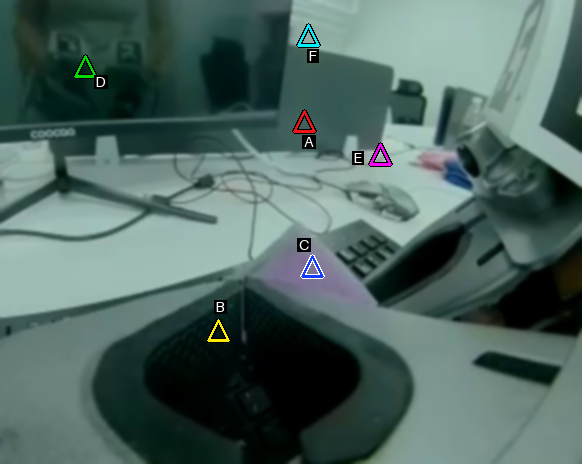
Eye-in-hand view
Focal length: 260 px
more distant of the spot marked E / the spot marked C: The spot marked E
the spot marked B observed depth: 95mm
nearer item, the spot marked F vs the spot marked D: The spot marked D
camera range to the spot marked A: 549mm
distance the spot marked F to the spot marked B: 4039mm
